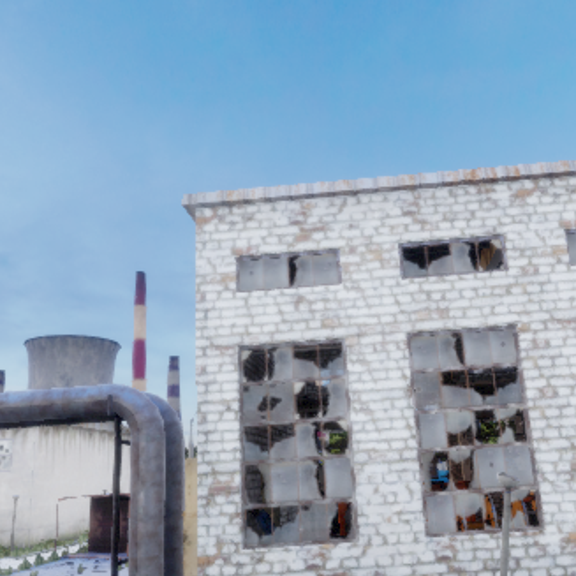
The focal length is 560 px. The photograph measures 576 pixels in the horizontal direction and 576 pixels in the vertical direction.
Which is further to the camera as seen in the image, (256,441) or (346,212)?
(256,441)

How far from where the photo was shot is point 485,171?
1534 centimetres

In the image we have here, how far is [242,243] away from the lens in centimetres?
1607

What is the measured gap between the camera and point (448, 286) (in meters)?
14.7

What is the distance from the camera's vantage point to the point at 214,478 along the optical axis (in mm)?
14178

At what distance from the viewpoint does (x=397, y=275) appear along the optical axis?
15065 mm

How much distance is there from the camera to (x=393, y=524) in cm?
1311

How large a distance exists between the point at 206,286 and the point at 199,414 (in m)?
3.50

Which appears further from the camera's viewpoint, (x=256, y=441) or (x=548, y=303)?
(x=256, y=441)

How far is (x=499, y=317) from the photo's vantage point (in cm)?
1426

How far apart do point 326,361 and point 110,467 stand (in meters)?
24.0

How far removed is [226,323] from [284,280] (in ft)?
28.2

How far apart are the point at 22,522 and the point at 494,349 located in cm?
3087

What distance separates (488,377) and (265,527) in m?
19.0

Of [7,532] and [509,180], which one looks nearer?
[509,180]

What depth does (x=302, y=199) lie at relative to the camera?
16205 mm

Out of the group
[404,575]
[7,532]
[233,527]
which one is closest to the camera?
[404,575]

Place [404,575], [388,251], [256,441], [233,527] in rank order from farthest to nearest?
1. [256,441]
2. [388,251]
3. [233,527]
4. [404,575]

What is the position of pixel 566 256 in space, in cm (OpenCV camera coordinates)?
(749, -82, 1448)

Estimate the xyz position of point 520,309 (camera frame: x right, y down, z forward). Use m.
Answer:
(6.16, 0.58, 14.24)

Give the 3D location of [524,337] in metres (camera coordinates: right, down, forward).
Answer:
(6.17, 1.30, 13.99)

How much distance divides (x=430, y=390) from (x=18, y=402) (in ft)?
78.7

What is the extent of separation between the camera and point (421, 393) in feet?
101
